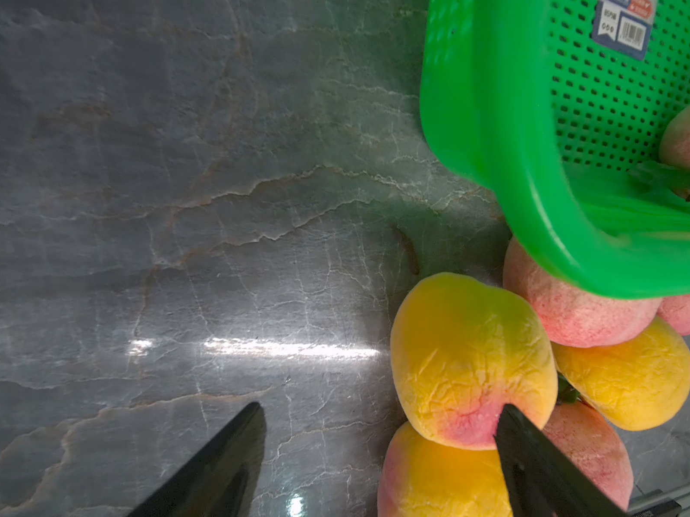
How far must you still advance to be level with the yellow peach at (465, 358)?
2.3 cm
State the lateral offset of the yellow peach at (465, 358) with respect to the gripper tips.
3.6 cm right
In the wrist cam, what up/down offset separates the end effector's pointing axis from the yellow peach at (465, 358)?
0.2 cm up
